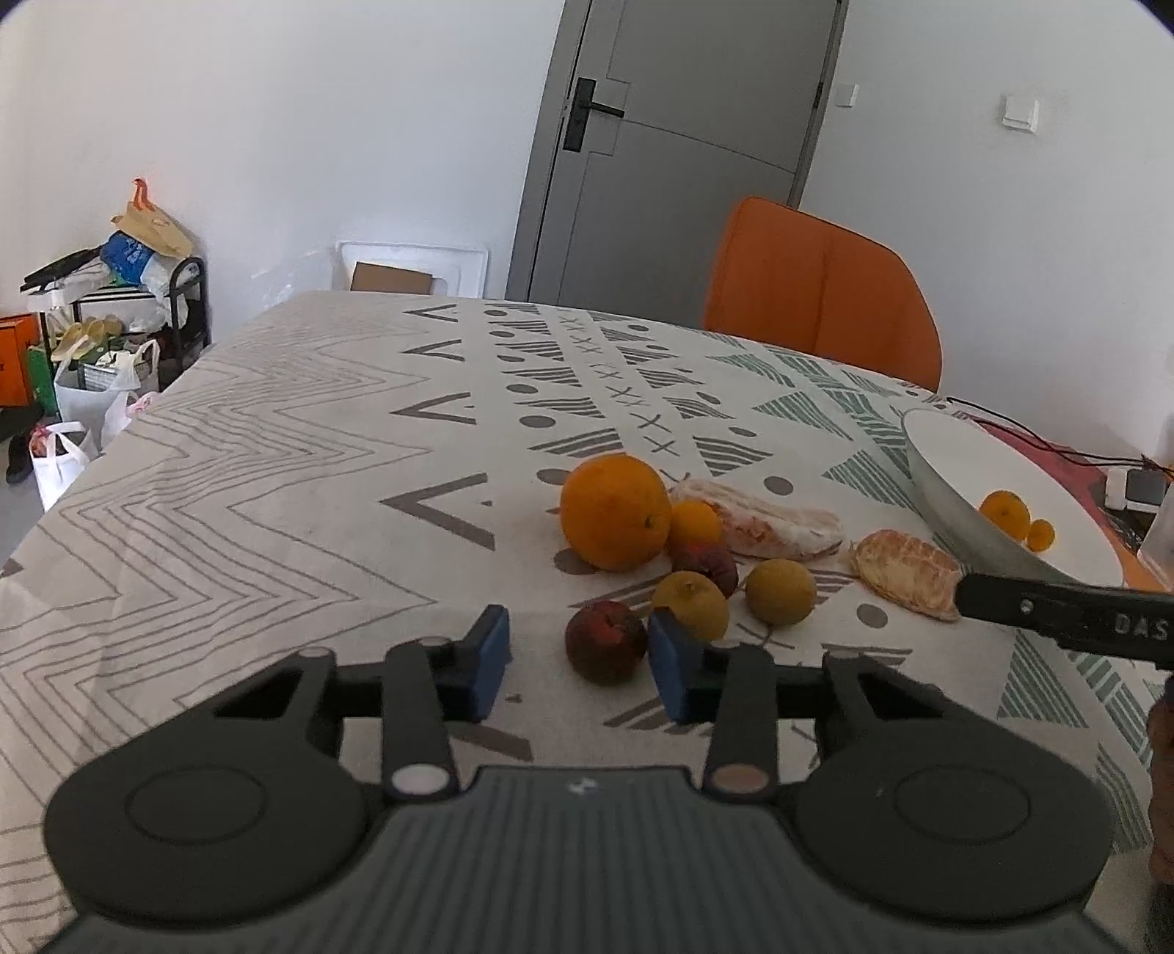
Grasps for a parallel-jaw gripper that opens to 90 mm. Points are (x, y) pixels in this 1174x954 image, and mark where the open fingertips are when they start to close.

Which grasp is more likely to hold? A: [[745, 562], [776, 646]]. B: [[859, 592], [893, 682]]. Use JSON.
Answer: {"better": "A", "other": "misses"}

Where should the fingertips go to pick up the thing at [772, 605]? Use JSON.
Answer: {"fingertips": [[756, 559], [779, 652]]}

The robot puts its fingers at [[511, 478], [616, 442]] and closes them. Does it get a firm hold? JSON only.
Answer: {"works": false, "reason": "misses"}

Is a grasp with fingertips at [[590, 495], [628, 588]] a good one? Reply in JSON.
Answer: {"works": true}

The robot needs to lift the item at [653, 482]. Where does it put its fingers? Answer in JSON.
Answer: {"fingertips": [[539, 528], [673, 542]]}

